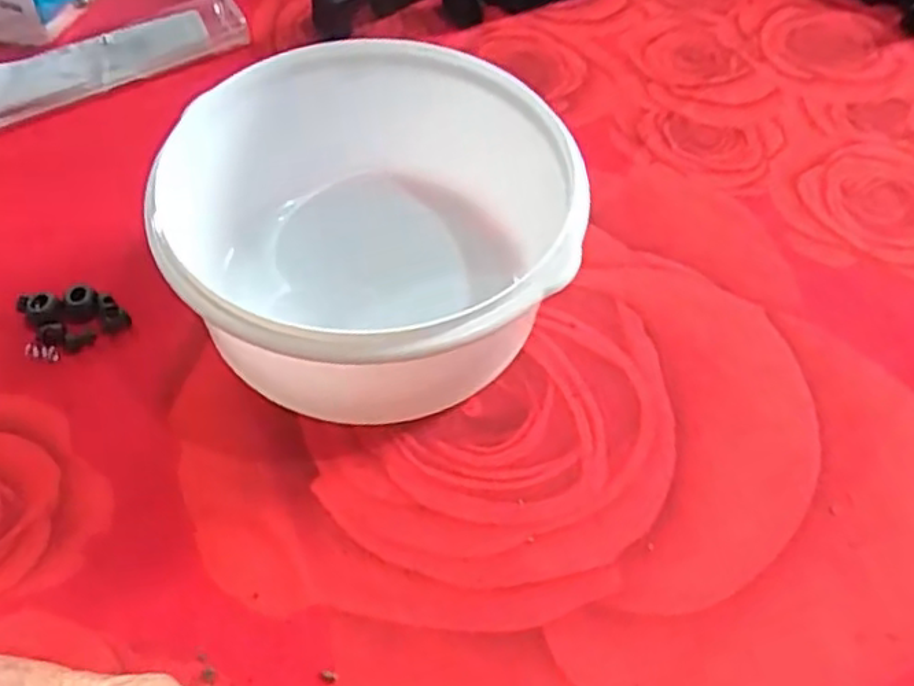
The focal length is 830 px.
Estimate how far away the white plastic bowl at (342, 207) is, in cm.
33.9
